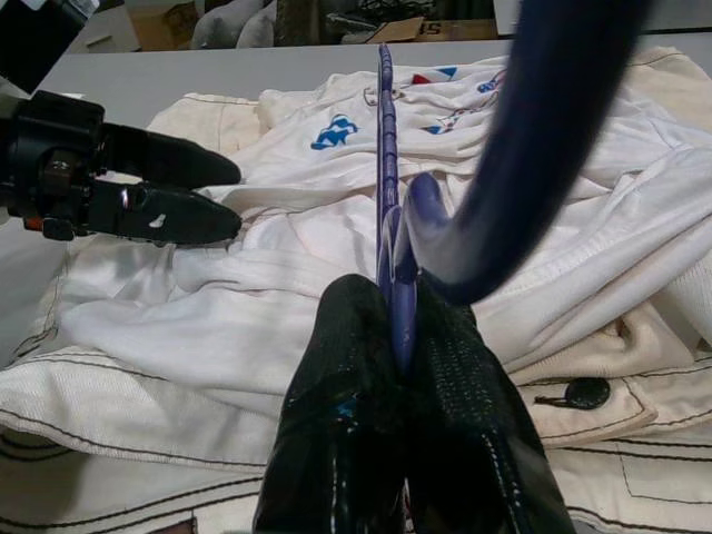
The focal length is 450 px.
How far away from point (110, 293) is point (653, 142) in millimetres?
329

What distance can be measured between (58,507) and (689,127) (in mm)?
420

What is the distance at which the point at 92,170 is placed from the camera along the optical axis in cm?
19.7

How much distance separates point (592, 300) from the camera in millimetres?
165

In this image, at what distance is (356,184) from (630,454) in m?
0.18

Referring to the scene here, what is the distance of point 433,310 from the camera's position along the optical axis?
7.2cm

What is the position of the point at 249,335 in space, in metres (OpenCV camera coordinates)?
(-0.038, 0.027, 0.166)

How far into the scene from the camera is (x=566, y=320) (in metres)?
0.16

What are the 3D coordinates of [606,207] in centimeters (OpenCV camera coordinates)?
(11.4, -2.5, 20.1)

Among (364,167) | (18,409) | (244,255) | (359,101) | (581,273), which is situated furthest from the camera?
(359,101)

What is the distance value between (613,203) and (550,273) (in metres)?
0.06

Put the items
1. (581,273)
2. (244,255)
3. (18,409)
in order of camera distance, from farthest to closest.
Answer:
(244,255)
(581,273)
(18,409)

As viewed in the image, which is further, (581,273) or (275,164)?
(275,164)

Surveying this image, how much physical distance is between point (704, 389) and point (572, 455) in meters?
0.06

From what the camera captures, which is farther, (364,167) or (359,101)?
(359,101)

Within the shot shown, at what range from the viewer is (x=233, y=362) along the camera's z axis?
0.16 metres

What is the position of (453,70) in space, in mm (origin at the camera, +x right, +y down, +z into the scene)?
(92, -179, 416)

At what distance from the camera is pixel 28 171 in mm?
179

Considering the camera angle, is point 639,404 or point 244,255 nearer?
point 639,404

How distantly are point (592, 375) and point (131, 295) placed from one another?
0.20 m

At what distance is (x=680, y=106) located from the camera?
1.261 ft

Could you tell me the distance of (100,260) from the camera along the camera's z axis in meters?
0.25

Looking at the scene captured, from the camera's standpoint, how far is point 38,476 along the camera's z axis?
165mm
